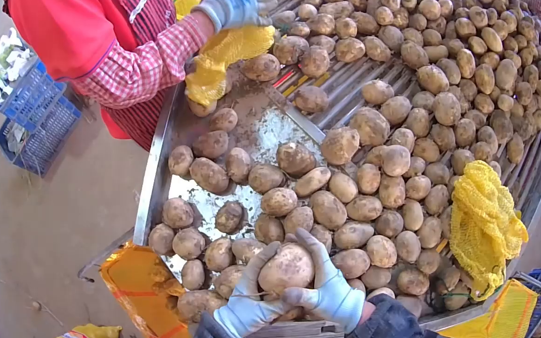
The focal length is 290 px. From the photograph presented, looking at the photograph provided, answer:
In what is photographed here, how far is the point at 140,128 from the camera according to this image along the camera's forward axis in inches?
23.79

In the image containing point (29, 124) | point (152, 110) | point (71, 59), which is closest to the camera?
point (71, 59)

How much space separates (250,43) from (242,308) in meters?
0.468

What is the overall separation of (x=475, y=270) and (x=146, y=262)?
905mm

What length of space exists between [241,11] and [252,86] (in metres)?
0.213

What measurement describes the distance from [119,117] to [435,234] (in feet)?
2.335

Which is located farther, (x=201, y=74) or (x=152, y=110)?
(x=152, y=110)

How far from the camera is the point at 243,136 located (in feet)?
2.051

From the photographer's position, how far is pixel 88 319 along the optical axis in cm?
119.8

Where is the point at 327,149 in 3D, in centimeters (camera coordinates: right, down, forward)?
(11.2, -3.8, 55.5)

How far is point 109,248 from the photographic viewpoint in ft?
1.921

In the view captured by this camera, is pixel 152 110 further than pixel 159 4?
Yes

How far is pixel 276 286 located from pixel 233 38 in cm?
42.0

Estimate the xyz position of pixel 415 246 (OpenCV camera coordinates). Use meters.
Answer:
(0.275, 0.150, 0.478)

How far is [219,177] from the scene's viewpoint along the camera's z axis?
557 millimetres

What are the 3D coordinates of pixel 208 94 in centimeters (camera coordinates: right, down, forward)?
(-13.2, -15.7, 58.2)

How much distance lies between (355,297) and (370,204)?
0.222 m

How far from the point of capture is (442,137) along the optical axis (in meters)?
0.531

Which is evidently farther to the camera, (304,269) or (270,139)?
(270,139)

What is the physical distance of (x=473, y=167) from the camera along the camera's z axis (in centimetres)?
45.5

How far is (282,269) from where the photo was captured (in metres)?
0.352

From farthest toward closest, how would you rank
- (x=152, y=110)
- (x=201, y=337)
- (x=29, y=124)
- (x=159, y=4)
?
(x=29, y=124) > (x=152, y=110) > (x=159, y=4) > (x=201, y=337)

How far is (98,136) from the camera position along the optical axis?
1437 millimetres
